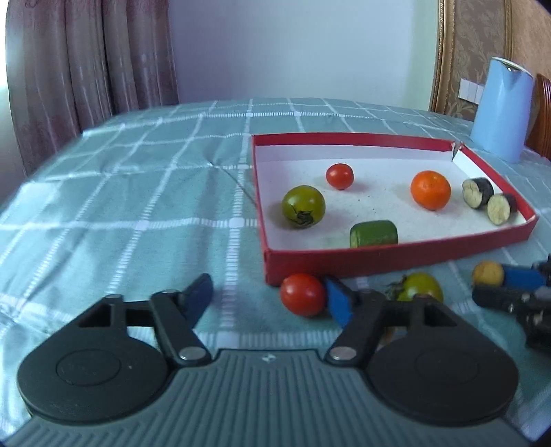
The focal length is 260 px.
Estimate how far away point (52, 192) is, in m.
0.266
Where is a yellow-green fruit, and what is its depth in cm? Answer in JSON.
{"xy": [303, 205], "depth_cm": 19.1}
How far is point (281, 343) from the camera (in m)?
0.133
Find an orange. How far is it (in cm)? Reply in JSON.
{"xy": [431, 189], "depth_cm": 21.4}
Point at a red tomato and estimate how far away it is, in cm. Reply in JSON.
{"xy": [303, 292], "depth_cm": 13.6}
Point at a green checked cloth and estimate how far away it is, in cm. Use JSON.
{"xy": [146, 204], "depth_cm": 24.0}
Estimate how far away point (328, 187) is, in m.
0.257
